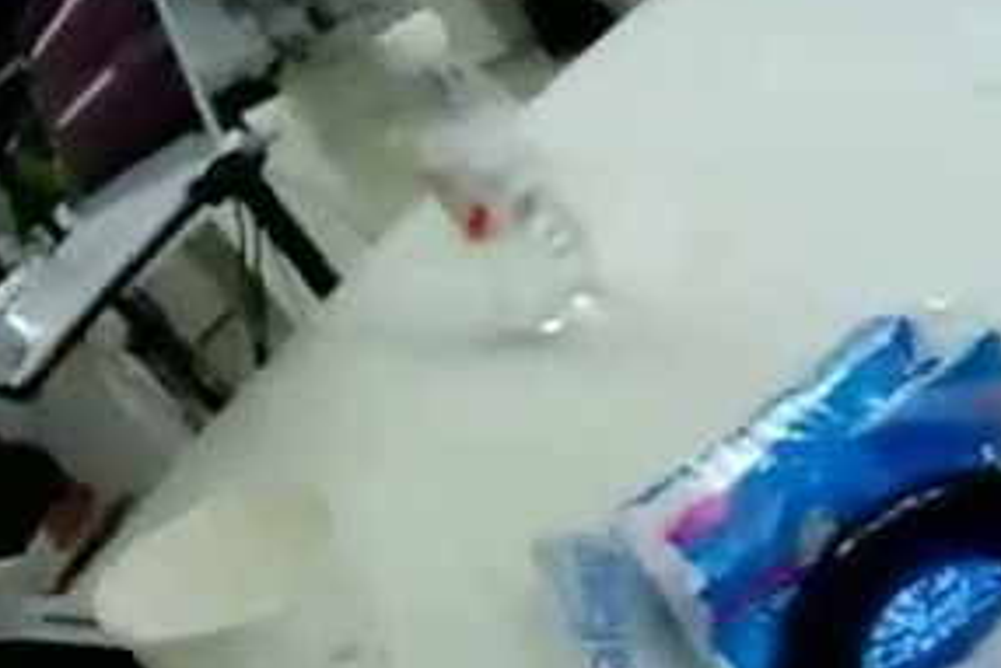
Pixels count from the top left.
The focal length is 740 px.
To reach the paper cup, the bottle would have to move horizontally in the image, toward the left.
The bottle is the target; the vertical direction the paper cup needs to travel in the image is up.
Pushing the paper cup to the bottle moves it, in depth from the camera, farther
